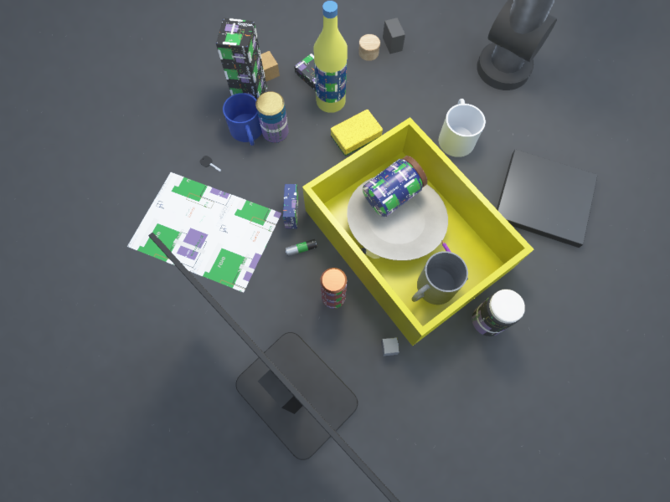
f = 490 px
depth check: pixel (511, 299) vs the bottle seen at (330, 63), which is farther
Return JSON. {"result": "bottle seen at (330, 63)"}
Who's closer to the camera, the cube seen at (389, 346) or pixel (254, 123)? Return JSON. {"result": "cube seen at (389, 346)"}
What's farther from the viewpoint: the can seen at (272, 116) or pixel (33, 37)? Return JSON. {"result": "pixel (33, 37)"}
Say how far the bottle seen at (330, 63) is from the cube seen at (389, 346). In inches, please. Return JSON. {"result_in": 25.1}
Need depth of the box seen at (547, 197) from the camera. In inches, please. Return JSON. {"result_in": 45.5}
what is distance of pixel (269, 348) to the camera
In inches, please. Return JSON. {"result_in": 41.1}
